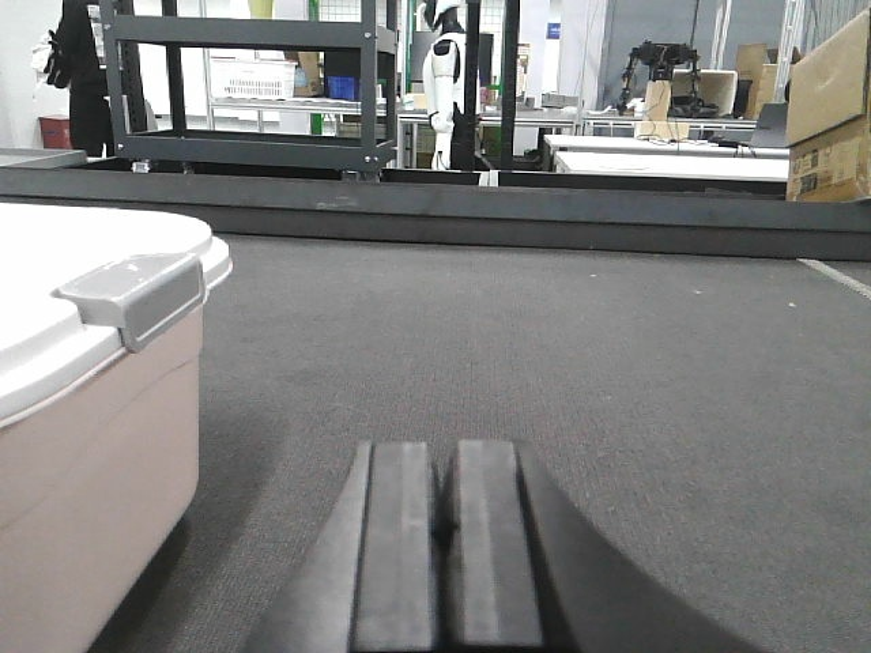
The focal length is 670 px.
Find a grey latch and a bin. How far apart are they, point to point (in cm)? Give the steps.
Grey latch: pixel (129, 291), depth ≈ 23.5 cm
Bin: pixel (82, 450), depth ≈ 23.5 cm
Offset in the image plane ≈ 5.8 cm
Depth offset = 23.5 − 23.5 = 0.0 cm
Distance = √(offset in the image plane² + depth offset²) = √(5.8² + 0.0²) = 5.8 cm
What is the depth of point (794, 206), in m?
0.909
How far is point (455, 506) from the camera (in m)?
0.094
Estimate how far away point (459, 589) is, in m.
0.079
